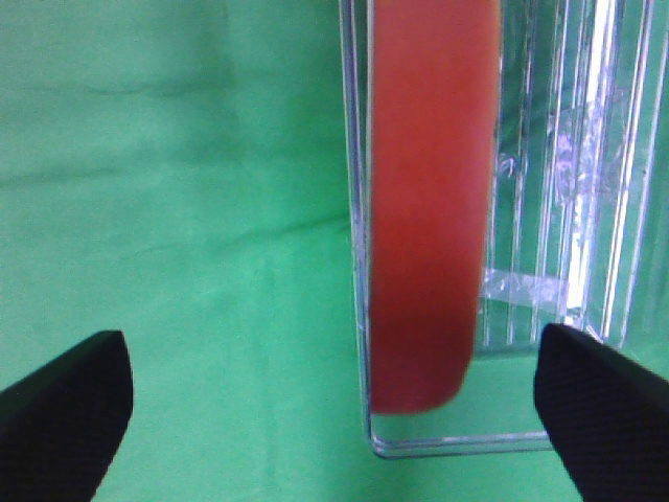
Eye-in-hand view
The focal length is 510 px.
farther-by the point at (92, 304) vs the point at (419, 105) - 16.2cm
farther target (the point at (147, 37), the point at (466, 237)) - the point at (147, 37)
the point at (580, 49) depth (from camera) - 20.2cm
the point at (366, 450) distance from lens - 26.8cm
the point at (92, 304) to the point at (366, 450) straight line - 15.3cm
